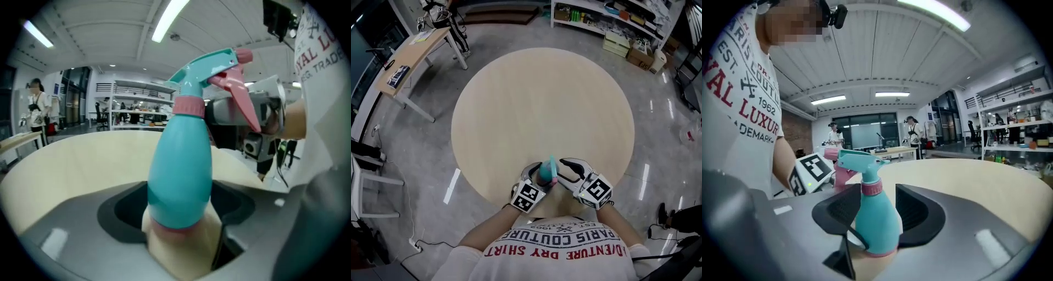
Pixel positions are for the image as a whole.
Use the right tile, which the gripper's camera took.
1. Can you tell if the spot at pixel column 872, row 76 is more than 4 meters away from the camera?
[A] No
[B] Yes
A
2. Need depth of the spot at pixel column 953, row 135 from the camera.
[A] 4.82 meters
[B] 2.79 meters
A
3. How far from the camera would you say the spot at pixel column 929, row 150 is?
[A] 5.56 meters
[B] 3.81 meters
B
